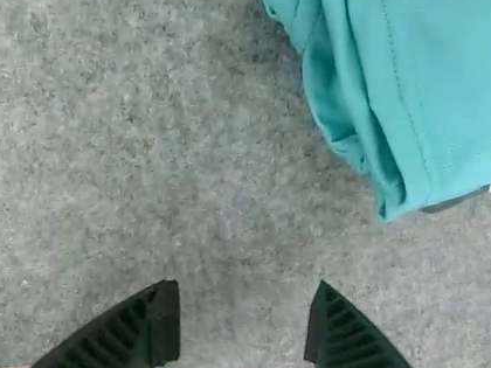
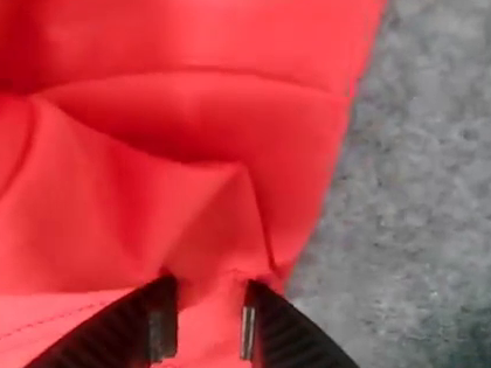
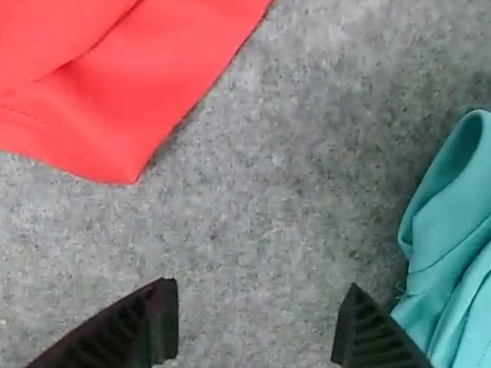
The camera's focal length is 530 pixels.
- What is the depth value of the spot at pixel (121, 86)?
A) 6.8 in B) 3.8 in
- A
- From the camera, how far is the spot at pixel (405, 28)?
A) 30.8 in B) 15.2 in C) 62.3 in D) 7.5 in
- D
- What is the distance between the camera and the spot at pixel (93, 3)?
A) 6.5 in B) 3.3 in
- A
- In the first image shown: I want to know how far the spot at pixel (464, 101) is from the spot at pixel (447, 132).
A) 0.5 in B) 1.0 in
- A
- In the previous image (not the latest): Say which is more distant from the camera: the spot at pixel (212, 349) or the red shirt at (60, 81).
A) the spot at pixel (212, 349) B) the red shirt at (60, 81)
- A
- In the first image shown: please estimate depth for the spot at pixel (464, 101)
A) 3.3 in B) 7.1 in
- B
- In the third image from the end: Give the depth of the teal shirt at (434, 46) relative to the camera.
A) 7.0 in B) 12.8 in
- A
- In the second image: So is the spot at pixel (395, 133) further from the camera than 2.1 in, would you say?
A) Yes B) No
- A
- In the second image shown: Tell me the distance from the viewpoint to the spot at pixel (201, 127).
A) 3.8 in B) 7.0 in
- A
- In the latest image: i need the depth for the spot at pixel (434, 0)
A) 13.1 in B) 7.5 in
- B
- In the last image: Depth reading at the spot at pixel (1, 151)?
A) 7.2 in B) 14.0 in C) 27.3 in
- A
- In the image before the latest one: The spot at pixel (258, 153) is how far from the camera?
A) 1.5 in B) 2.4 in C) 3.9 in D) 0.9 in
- C
